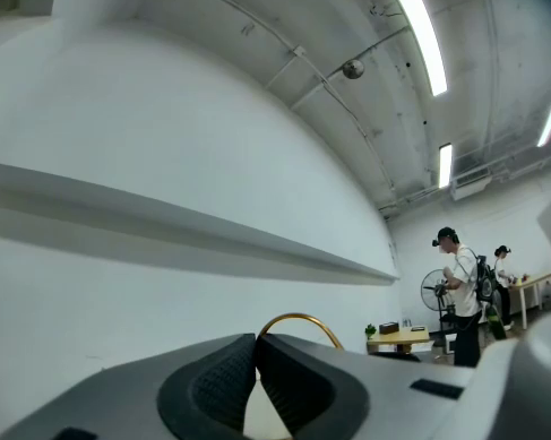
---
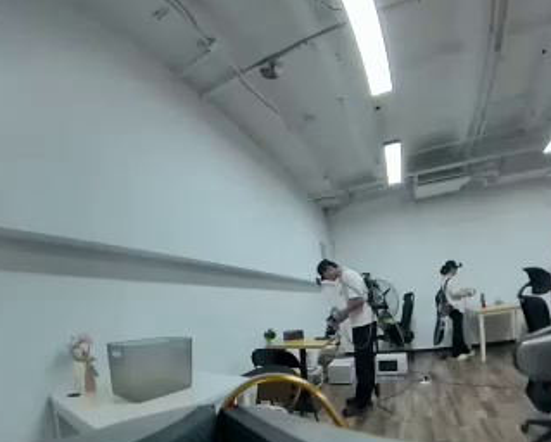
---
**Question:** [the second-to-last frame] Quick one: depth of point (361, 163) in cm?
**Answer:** 267.9 centimeters.

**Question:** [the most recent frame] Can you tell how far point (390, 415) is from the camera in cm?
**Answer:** 203.5 centimeters.

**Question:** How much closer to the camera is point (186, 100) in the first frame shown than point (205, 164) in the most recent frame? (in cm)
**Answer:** 146.7 centimeters.

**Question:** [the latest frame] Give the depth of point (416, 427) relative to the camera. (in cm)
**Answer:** 174.2 centimeters.

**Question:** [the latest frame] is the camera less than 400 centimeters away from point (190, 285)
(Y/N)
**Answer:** Y.

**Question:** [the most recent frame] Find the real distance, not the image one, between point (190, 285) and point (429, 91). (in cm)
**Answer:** 364.9 centimeters.

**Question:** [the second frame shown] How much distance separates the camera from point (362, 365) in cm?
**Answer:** 234.5 centimeters.

